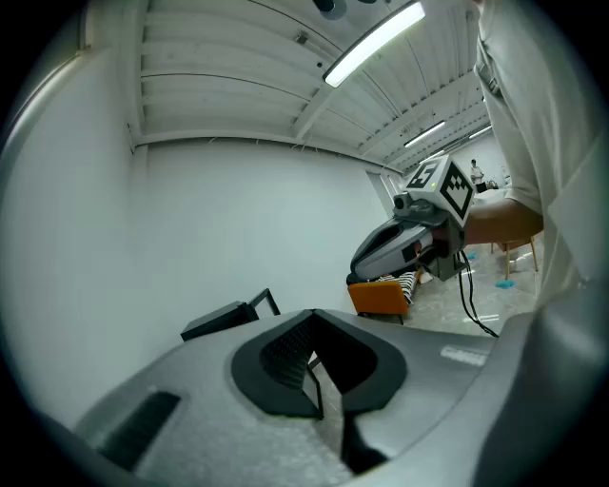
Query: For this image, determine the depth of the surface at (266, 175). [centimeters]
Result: 157.8
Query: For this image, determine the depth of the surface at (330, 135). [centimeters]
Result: 228.0
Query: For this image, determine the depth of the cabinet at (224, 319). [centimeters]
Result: 64.8
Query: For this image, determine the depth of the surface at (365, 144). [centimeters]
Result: 277.4
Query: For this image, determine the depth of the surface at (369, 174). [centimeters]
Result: 339.8
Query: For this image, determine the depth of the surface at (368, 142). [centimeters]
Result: 270.9
